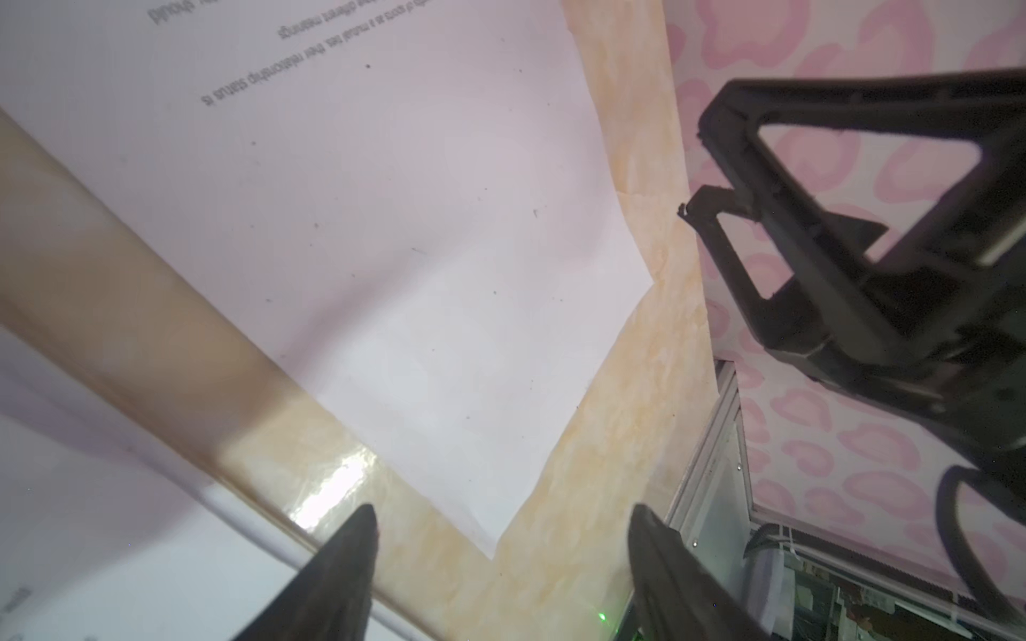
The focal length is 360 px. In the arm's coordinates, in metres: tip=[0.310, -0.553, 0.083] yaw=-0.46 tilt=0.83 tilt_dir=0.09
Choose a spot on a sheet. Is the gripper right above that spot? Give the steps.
Sheet: pixel (350, 158)
Spot straight below the gripper: (380, 446)
Offset right in the picture ≈ -0.009 m
Offset up in the picture ≈ 0.102 m
Picture right, in the arm's axes = (cos(yaw), sin(yaw)) = (cos(-0.46), sin(-0.46)) = (0.896, -0.444)
Picture up, in the arm's axes = (-sin(yaw), cos(yaw)) = (0.444, 0.896)
Move = offset right × picture right + offset up × picture up = -0.009 × (0.896, -0.444) + 0.102 × (0.444, 0.896) = (0.037, 0.095) m
Target = tip + move = (0.310, -0.553) + (0.037, 0.095) = (0.347, -0.458) m
Length of the move = √(0.037² + 0.095²) = 0.102 m
Lined up (within 0.02 m)? 0.102 ≥ 0.02, so no
